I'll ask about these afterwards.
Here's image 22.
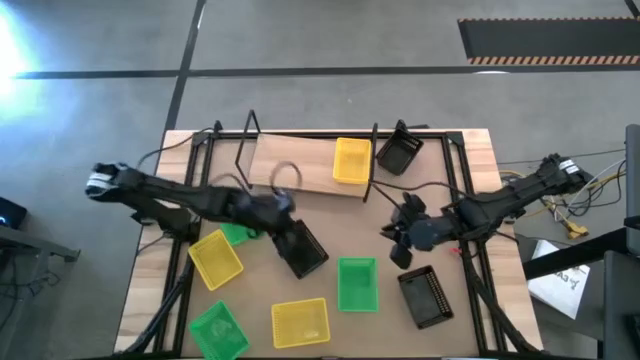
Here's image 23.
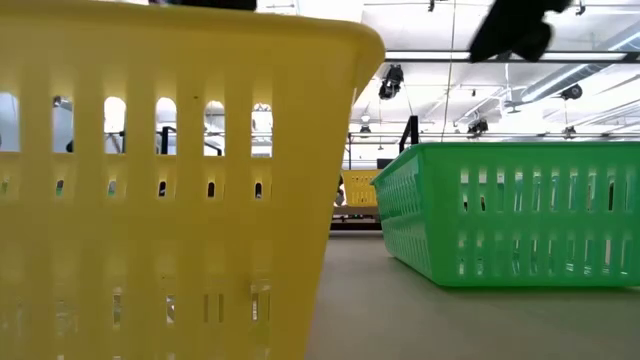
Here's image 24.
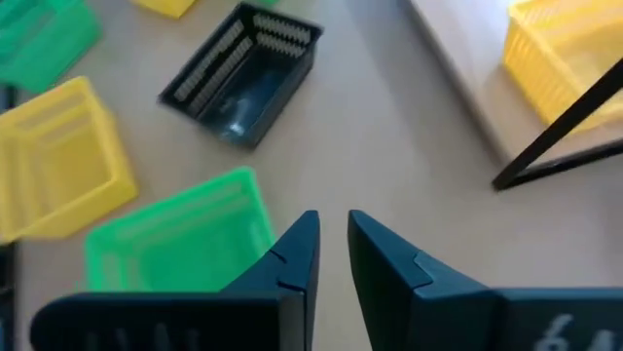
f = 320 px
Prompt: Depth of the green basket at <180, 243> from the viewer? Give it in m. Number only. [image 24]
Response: 0.311

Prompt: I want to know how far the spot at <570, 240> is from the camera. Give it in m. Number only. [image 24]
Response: 0.265

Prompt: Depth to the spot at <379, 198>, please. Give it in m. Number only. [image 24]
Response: 0.303

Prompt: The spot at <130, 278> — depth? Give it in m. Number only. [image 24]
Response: 0.286

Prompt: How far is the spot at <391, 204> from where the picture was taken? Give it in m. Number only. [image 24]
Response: 0.299

